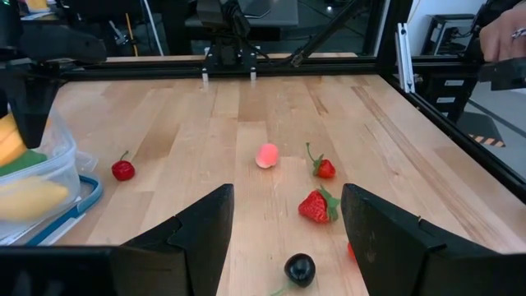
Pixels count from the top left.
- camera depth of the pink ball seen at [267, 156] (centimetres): 33.9
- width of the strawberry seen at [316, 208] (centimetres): 3.6
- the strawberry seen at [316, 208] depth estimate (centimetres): 26.7
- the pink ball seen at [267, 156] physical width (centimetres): 2.7
